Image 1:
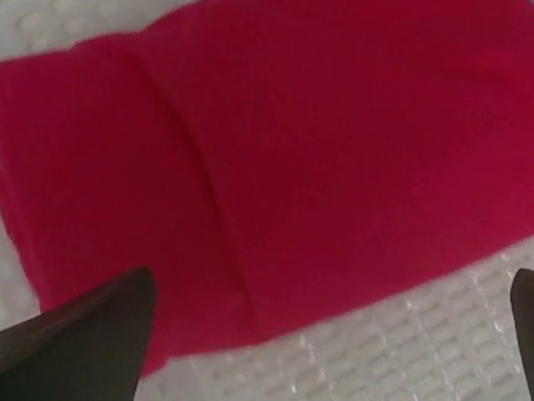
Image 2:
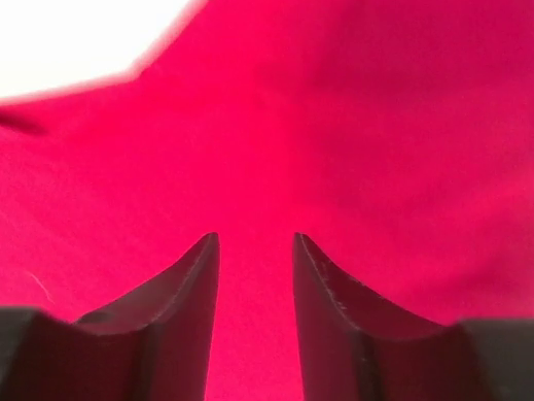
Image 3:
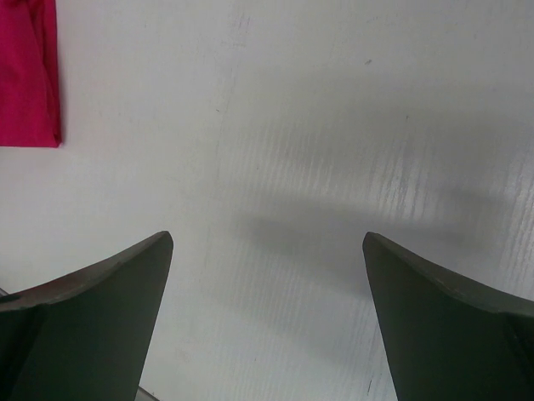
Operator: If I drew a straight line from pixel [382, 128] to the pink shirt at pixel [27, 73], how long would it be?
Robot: Approx. 306 mm
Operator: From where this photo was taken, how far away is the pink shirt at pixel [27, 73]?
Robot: Approx. 292 mm
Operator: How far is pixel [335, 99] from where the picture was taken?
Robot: Approx. 182 mm
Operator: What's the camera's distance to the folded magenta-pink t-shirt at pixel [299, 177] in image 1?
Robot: Approx. 217 mm
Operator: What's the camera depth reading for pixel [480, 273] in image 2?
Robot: Approx. 222 mm
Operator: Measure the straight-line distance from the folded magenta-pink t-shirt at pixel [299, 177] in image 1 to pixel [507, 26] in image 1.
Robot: Approx. 94 mm
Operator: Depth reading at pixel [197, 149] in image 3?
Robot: Approx. 229 mm
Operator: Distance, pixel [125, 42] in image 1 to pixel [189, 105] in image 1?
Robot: Approx. 36 mm
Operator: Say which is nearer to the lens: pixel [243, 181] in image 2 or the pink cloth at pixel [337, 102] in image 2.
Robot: The pink cloth at pixel [337, 102] in image 2
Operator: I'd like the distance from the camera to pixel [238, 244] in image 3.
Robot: Approx. 213 mm
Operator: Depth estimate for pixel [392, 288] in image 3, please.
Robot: Approx. 117 mm
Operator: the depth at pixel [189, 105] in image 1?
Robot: Approx. 220 mm
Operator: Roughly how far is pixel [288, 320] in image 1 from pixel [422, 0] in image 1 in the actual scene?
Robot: Approx. 129 mm
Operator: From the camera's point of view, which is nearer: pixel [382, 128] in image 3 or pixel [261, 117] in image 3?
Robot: Pixel [382, 128] in image 3
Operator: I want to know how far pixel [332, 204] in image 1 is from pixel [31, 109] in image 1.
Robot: Approx. 110 mm
